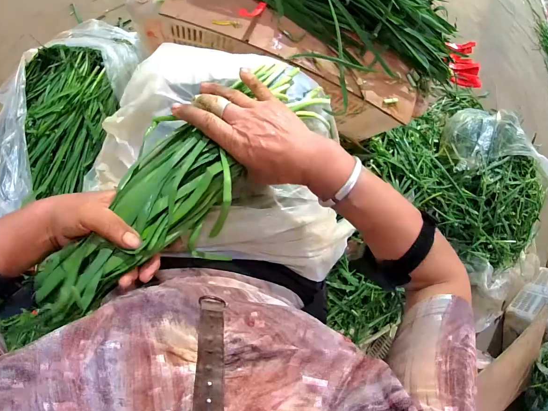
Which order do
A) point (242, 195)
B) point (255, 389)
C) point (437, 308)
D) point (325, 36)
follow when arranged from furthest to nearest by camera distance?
point (325, 36), point (242, 195), point (437, 308), point (255, 389)

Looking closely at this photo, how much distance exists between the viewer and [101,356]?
0.149 metres

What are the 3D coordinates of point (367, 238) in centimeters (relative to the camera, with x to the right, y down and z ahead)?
(9.8, 3.5, 28.8)

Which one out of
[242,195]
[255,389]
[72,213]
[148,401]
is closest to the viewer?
[148,401]

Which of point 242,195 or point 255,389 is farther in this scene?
point 242,195

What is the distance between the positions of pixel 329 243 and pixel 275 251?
9.7 cm

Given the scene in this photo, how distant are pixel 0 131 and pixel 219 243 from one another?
685mm

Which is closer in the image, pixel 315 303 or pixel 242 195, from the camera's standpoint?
pixel 242 195

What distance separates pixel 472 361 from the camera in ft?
0.583

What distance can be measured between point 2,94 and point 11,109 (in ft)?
0.326

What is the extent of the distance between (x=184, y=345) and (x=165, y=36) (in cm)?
50.6

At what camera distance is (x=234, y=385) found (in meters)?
0.168

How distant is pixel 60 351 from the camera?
0.140 meters

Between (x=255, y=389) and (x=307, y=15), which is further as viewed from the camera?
(x=307, y=15)

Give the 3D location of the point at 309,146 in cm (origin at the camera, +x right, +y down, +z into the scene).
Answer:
(3.4, -5.5, 26.9)

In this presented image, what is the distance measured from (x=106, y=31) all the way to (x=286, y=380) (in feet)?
2.580

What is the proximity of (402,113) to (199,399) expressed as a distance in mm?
476

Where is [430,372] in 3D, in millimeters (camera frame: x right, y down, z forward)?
(130, 136, 178)

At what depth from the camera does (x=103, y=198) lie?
0.742 ft

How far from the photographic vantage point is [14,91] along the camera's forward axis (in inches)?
17.33

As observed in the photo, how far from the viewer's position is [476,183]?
0.671 m

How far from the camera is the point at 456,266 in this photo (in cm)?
25.7

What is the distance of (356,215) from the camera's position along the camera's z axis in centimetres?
27.6
